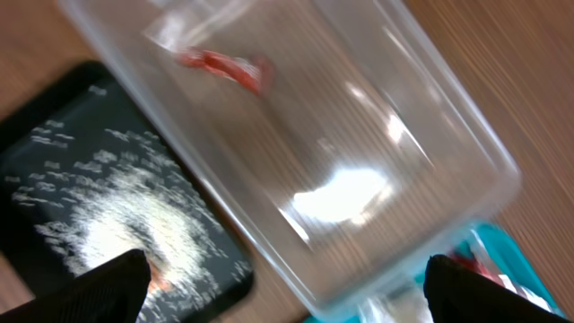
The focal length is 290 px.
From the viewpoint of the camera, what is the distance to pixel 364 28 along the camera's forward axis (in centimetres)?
29.7

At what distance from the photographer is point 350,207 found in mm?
308

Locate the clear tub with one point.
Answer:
[296, 135]

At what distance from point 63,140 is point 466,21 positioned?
438 millimetres

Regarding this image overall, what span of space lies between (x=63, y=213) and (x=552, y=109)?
528 millimetres

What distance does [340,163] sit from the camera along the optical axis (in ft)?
1.003

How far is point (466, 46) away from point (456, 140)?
0.097m

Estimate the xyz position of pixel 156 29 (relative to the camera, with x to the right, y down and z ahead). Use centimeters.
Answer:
(-13.6, -13.7, 29.8)

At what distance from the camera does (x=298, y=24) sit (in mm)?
297

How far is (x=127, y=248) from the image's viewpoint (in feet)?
1.006

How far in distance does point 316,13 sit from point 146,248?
303 millimetres

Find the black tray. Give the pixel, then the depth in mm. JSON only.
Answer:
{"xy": [64, 117], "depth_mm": 302}

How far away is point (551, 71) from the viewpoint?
0.981ft

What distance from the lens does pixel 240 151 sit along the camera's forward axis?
0.305 m

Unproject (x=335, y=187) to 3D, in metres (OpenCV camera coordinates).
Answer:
(0.050, 0.026, 0.307)

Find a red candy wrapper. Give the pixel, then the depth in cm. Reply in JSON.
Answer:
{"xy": [223, 66], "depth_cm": 30.0}

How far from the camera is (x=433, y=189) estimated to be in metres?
0.307
